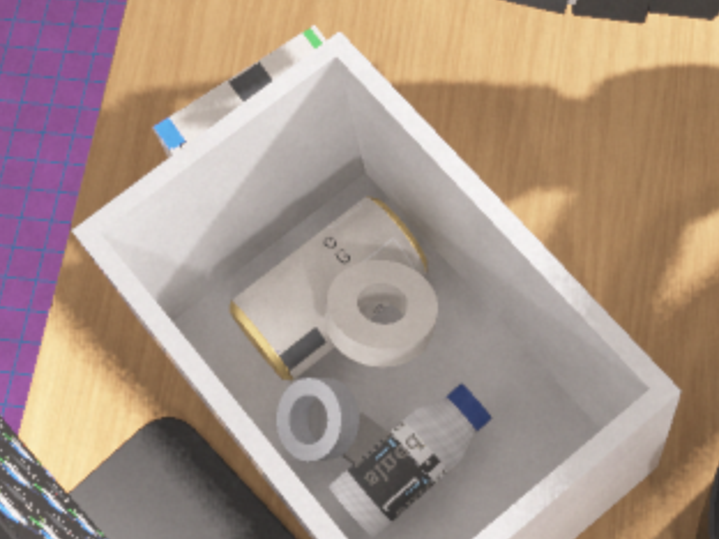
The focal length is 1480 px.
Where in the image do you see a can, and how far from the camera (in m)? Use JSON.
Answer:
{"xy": [307, 282], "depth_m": 0.950}

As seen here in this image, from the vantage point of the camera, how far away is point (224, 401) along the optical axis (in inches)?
32.30

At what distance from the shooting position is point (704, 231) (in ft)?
3.301

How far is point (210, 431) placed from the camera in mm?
993

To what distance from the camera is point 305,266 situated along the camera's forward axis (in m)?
0.956

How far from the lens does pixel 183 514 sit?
37.98 inches

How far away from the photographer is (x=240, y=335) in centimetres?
101.3

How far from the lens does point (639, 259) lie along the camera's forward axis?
100.4 centimetres
